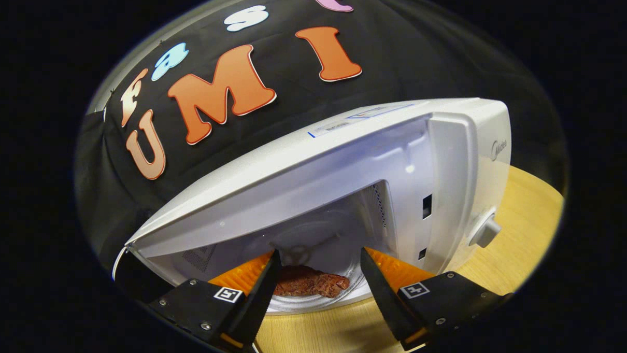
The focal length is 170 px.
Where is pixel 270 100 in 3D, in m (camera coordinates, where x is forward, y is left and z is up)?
(0.487, 0.146, 0.290)

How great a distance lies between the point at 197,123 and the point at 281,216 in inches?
24.48

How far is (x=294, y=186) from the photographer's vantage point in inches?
3.10

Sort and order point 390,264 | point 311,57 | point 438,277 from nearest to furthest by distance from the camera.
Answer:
point 438,277, point 390,264, point 311,57

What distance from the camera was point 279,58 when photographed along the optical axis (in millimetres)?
430

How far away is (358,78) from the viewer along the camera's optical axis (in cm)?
48.5

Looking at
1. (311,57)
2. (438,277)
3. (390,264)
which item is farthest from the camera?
(311,57)

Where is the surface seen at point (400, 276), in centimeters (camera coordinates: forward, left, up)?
(8.4, -6.1, -7.9)

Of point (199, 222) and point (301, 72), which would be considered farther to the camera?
point (301, 72)

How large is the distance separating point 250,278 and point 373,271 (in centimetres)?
9.3

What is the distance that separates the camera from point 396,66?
477mm

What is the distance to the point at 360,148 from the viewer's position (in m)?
0.08

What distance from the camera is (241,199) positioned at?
7.7 cm

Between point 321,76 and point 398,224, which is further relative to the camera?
point 321,76

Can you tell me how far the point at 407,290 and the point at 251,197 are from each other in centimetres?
10.5

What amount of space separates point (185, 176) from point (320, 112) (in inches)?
24.12

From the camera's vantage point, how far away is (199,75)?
40.1cm

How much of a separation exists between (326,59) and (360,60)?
0.14m

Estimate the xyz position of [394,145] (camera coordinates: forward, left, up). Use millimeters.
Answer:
(80, -43, 19)

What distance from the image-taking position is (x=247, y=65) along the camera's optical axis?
0.42 meters

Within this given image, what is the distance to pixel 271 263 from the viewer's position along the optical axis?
4.85 inches

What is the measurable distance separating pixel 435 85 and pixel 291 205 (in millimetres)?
882

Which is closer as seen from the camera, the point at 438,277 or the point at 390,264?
the point at 438,277
